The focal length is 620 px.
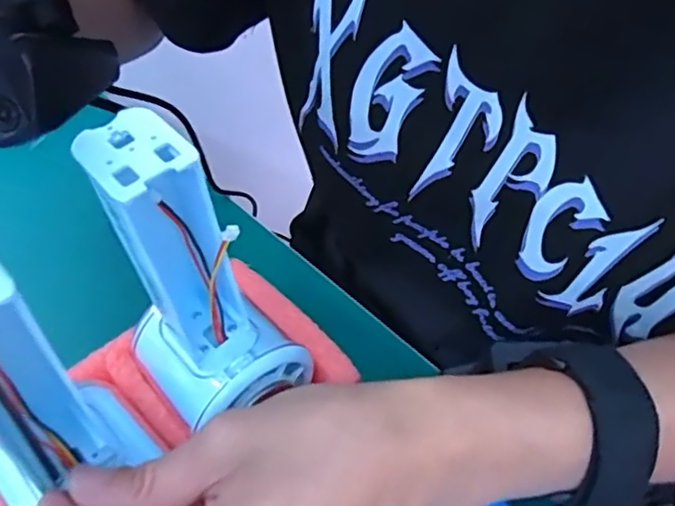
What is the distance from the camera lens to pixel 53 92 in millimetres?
193

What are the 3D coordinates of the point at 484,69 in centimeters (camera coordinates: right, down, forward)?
(5.6, -7.0, 23.7)

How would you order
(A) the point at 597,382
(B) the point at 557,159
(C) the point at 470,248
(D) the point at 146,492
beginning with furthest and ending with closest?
1. (C) the point at 470,248
2. (B) the point at 557,159
3. (A) the point at 597,382
4. (D) the point at 146,492

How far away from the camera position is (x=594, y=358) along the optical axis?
0.216 m

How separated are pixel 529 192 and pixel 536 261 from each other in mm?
29

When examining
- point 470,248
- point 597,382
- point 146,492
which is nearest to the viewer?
point 146,492

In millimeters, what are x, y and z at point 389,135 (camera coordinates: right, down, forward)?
(24, -54, 284)

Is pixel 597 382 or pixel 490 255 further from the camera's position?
pixel 490 255

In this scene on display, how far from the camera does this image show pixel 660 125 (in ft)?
0.642

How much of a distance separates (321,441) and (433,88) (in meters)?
0.153

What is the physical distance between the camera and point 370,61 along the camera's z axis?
266 mm

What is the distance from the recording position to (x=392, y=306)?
35.4 centimetres

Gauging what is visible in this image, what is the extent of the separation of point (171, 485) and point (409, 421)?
7.4 cm

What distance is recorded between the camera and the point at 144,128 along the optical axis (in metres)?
0.174

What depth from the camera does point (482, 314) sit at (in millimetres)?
300

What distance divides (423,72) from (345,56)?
0.038m

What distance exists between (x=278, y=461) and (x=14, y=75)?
5.31 inches

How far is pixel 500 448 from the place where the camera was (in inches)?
7.68

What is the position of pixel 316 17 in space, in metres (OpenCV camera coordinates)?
(-0.009, -0.102, 0.269)

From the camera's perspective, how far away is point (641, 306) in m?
0.260

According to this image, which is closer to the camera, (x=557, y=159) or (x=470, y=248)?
(x=557, y=159)

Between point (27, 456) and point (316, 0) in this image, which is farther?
point (316, 0)

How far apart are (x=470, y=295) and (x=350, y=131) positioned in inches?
3.91
